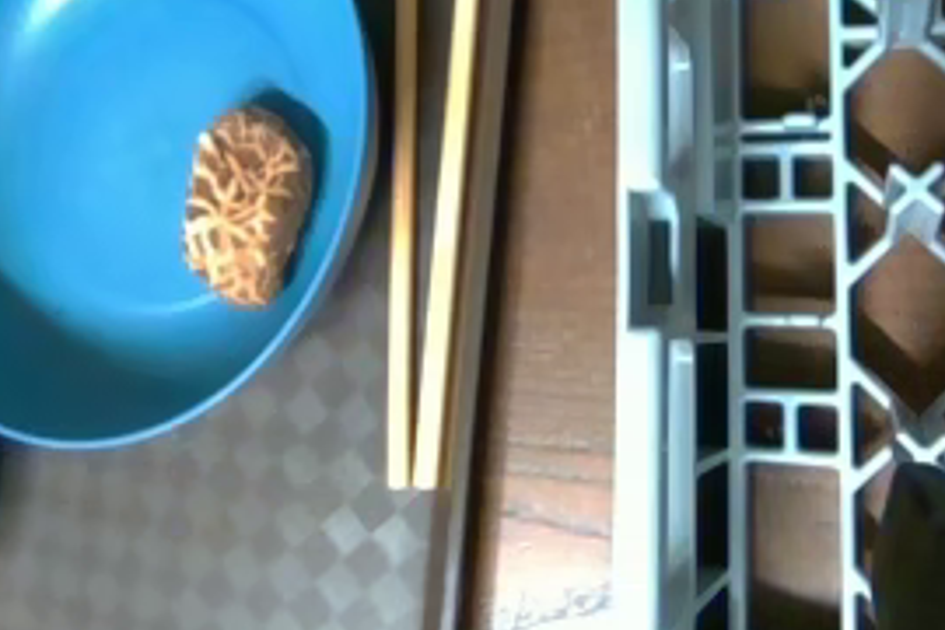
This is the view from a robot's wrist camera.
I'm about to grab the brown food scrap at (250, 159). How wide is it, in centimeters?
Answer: About 3.7 centimeters.
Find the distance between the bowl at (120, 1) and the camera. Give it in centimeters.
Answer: About 42.4 centimeters.
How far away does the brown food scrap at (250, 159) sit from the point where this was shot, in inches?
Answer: About 14.4 inches.
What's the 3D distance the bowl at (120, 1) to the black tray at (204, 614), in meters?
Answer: About 0.219 meters.
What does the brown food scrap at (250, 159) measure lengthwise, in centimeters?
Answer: About 6.2 centimeters.
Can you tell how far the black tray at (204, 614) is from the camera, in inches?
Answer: About 14.8 inches.
